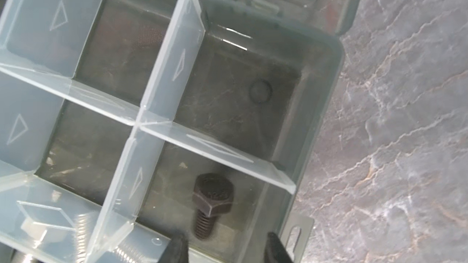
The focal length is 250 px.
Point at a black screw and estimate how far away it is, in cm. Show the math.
Pixel: (221, 198)
Endpoints: (197, 206), (231, 206)
Apparent size = 231 - 197 = 34 px
Physical size: about 2.0 cm
Distance from the camera = focal length * physical size / apparent size = 250 * 2.0 / 34 = 14.7 cm
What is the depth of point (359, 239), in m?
0.154
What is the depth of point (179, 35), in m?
0.114
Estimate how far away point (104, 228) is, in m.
0.109
